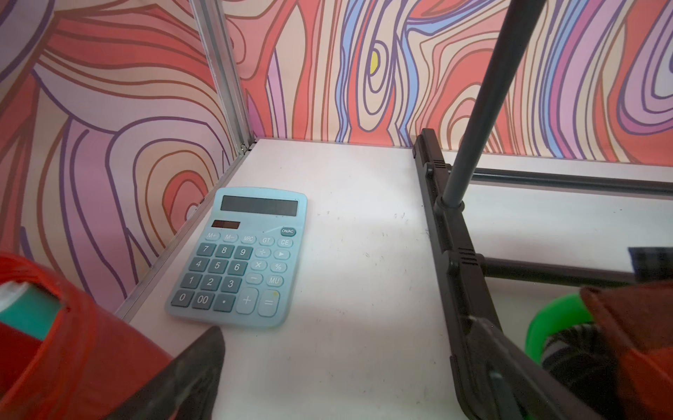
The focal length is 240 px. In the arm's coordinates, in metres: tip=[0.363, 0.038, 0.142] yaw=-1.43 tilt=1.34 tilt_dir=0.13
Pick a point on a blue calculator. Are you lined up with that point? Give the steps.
Blue calculator: pixel (247, 254)
Spot straight below the gripper: (334, 417)
Offset right in the picture: about -0.095 m
Offset up in the picture: about 0.125 m
Picture right, in the arm's axes = (cos(yaw), sin(yaw)) = (cos(-1.43), sin(-1.43)) = (0.140, -0.990)
Picture up, in the arm's axes = (-sin(yaw), cos(yaw)) = (0.990, 0.140)
Move = offset right * picture right + offset up * picture up = -0.095 * (0.140, -0.990) + 0.125 * (0.990, 0.140) = (0.110, 0.112) m
Target = tip + move = (0.363, 0.038) + (0.110, 0.112) = (0.473, 0.150) m
Distance to move = sqrt(0.110^2 + 0.112^2) = 0.157 m
Lined up (within 0.02 m)? 0.157 >= 0.02, so no
